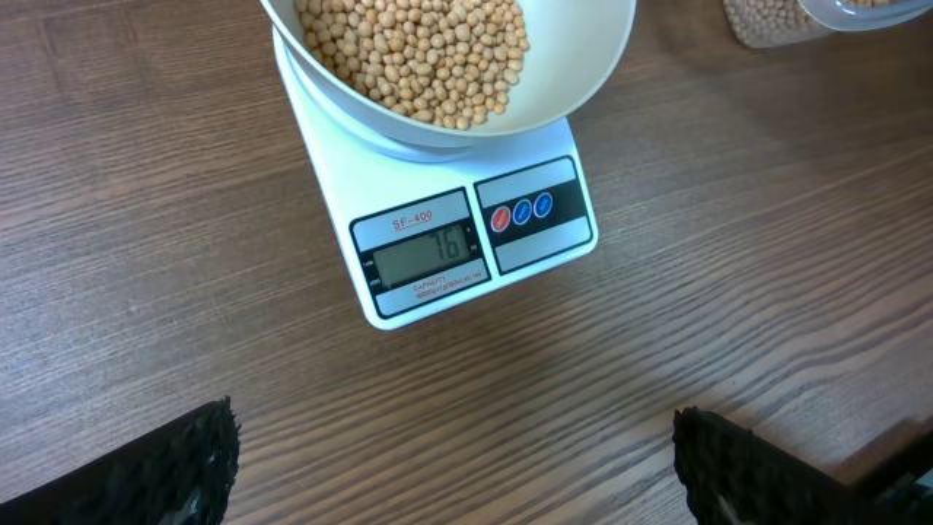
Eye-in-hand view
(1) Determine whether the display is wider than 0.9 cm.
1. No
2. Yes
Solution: 2
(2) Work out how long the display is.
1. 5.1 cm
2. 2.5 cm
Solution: 1
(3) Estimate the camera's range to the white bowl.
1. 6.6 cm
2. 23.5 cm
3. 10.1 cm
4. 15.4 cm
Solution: 2
